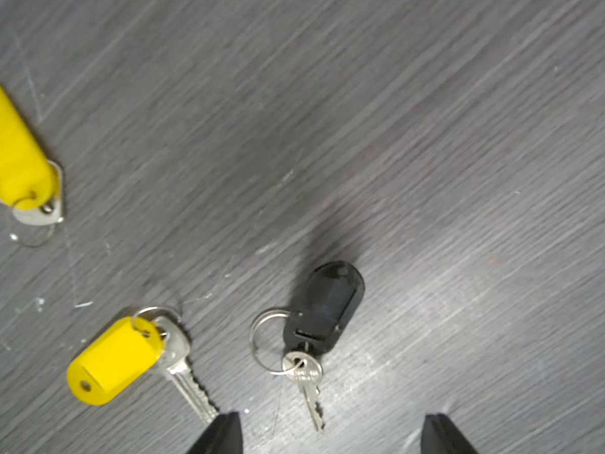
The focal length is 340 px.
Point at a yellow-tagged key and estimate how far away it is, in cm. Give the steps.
Pixel: (121, 354)
Endpoints: (96, 340), (133, 380)
Size in the image = √((133 - 96)² + (380 - 340)²) = 54 px
Physical size ≈ 2.2 cm
Distance from the camera = focal length · physical size / size in the image = 340 · 2.2 / 54 = 13.9 cm
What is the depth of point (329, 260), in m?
0.14
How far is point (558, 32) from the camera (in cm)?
12.0
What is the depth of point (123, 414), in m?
0.15
